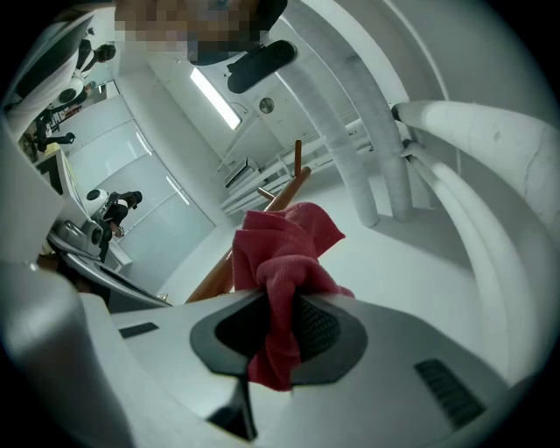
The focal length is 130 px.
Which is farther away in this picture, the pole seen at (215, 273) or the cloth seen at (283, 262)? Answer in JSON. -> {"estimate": "pole"}
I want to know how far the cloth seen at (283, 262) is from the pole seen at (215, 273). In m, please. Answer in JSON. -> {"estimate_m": 0.100}
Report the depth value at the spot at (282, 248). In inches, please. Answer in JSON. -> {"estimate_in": 4.2}
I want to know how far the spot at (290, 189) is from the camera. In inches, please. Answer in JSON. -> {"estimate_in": 11.9}
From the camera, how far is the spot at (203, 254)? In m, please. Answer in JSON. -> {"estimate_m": 2.104}
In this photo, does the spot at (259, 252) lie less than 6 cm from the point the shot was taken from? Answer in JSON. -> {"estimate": false}
